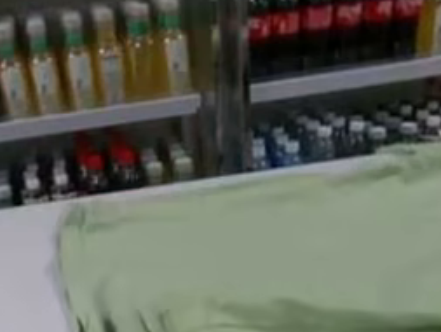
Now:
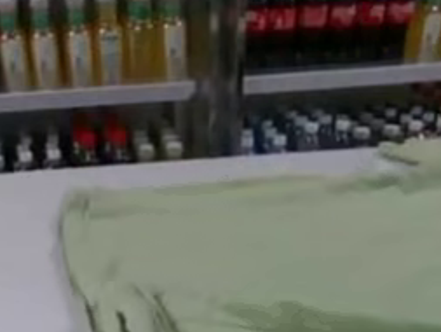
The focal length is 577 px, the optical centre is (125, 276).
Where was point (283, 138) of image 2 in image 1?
[295, 145]
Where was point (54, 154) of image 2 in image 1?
[62, 179]
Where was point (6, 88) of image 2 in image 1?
[8, 116]
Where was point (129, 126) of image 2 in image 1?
[136, 145]
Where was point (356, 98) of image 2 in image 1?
[368, 98]
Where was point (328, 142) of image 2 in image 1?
[343, 145]
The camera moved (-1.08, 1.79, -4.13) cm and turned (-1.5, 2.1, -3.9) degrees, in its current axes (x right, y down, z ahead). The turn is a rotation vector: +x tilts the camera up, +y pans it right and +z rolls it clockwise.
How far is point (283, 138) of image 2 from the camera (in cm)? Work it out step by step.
In image 1: (295, 145)
Lens distortion: small
Without the rotation = (295, 145) rotated by (1.5, -2.1, 3.9) degrees = (282, 142)
Disparity in y = 142 − 138 = 4 px, too small to triangulate
Depth ≈ 142.9 cm
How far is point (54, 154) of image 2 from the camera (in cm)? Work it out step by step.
In image 1: (62, 179)
Lens distortion: small
Without the rotation = (62, 179) rotated by (1.5, -2.1, 3.9) degrees = (47, 158)
Disparity in x = 47 − 54 = -7 px, too small to triangulate
Depth ≈ 137.9 cm
